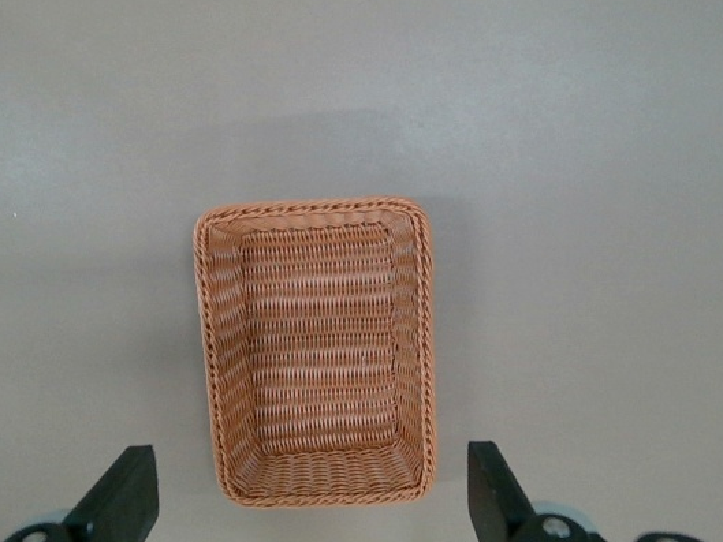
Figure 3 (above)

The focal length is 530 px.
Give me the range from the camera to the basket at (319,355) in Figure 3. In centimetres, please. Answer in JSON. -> {"estimate_cm": 63}
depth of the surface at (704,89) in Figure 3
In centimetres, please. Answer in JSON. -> {"estimate_cm": 57}
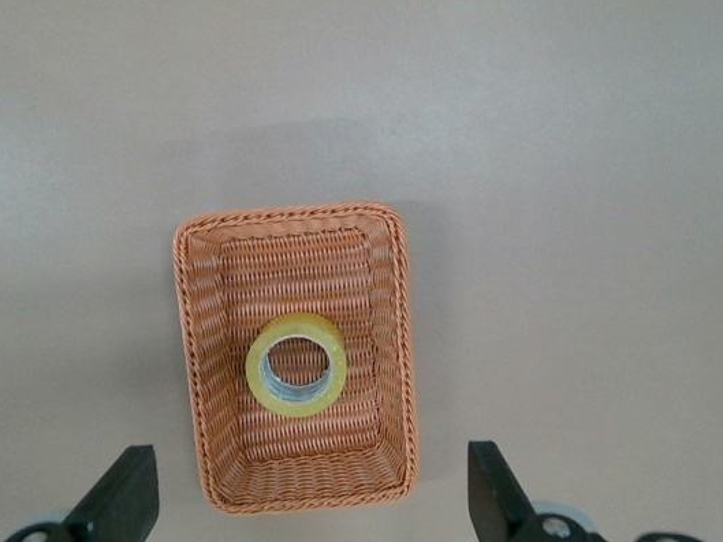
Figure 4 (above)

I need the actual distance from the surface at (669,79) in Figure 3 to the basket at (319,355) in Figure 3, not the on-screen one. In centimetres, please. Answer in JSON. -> {"estimate_cm": 49}
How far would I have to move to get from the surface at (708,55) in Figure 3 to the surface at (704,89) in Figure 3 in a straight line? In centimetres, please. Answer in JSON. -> {"estimate_cm": 4}
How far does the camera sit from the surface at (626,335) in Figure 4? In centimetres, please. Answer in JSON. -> {"estimate_cm": 65}
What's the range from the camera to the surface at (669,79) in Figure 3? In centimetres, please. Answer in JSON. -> {"estimate_cm": 57}
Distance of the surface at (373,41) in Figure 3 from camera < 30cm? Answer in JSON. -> {"estimate": false}
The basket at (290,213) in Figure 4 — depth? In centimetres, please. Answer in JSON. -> {"estimate_cm": 56}
